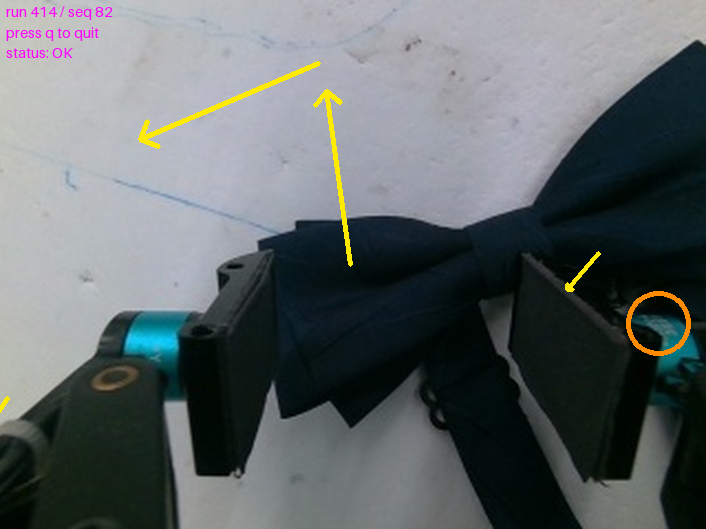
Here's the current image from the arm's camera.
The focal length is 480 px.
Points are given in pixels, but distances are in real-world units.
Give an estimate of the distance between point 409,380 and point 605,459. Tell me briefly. About 2.3 inches apart.
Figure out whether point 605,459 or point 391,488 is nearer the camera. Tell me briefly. Point 605,459 is in front.
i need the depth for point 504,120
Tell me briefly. About 4.9 inches.
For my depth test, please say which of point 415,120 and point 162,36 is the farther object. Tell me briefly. point 162,36
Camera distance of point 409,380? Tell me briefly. About 4.8 inches from the camera.
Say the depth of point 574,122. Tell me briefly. 4.7 inches, roughly.
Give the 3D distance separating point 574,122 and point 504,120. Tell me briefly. 0.7 inches or so.
